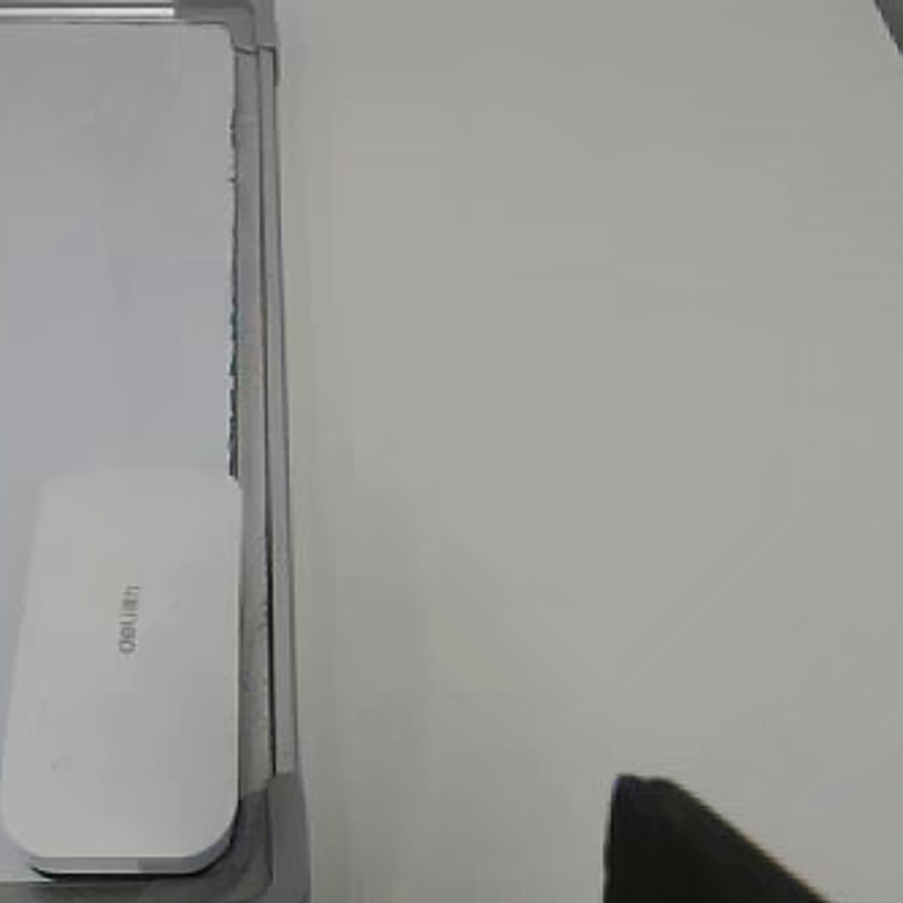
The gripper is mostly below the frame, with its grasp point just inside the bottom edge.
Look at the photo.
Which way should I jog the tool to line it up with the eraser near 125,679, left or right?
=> left
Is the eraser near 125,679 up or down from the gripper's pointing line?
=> down
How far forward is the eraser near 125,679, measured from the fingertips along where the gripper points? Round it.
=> around 23 centimetres
